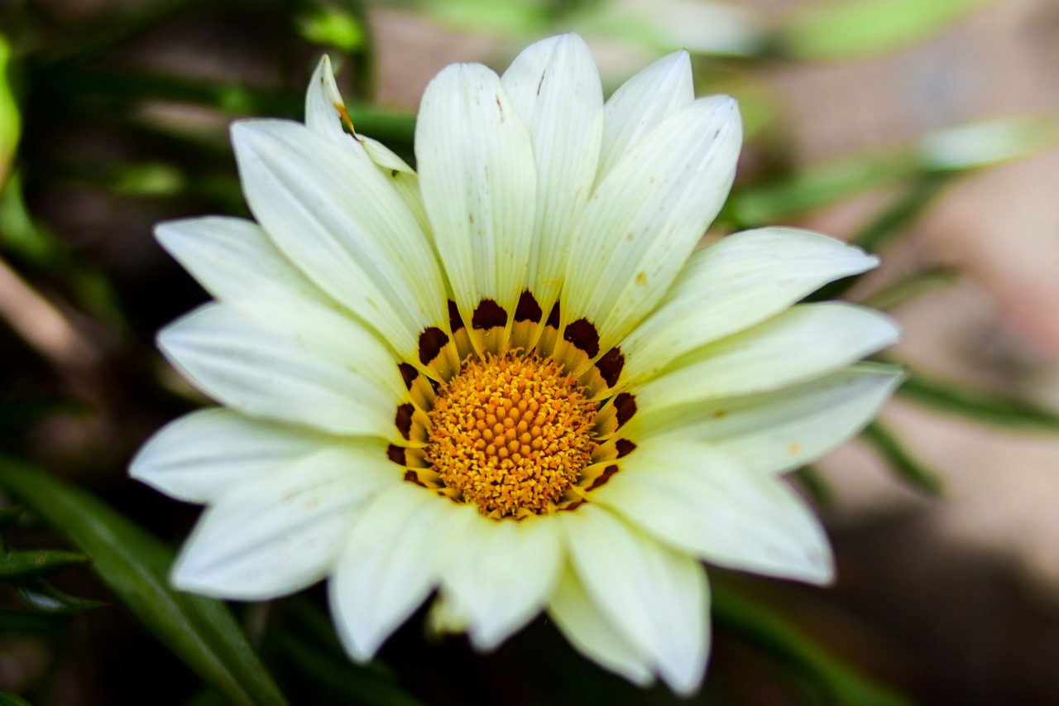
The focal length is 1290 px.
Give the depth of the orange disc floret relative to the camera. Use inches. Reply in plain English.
Maybe 6 in.

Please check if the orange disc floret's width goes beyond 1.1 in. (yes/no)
no

